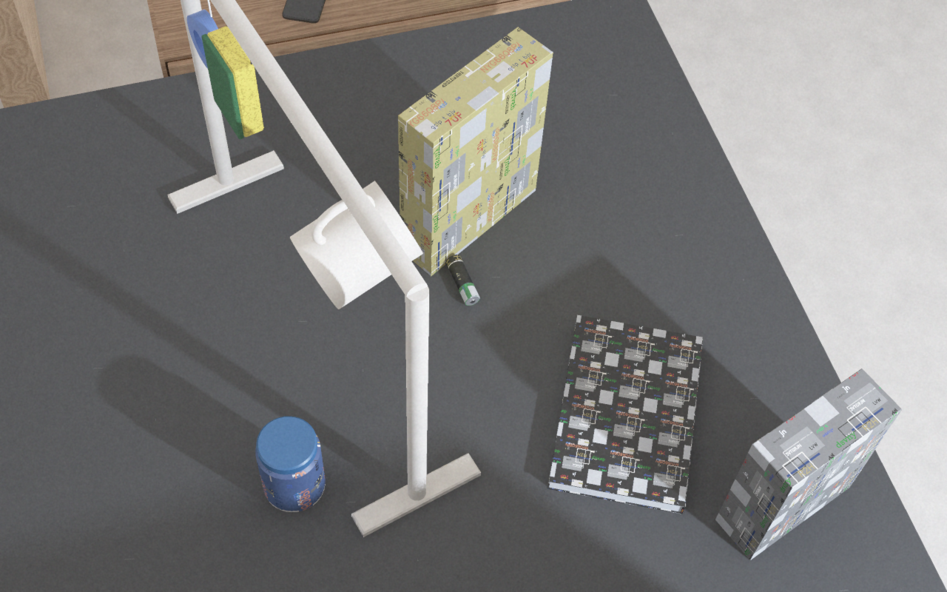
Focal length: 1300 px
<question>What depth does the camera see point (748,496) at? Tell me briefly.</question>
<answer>About 1.45 m from the camera.</answer>
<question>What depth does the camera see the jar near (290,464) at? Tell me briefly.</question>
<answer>About 1.45 m from the camera.</answer>
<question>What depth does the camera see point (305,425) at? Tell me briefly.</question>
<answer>About 1.47 m from the camera.</answer>
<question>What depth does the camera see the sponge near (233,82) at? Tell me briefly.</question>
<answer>About 1.37 m from the camera.</answer>
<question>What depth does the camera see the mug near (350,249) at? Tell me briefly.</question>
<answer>About 1.28 m from the camera.</answer>
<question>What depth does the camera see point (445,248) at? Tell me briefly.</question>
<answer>About 1.71 m from the camera.</answer>
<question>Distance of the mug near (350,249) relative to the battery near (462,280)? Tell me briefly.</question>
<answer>Estimated: 0.43 m.</answer>
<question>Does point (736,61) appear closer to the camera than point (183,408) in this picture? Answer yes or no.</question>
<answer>no</answer>
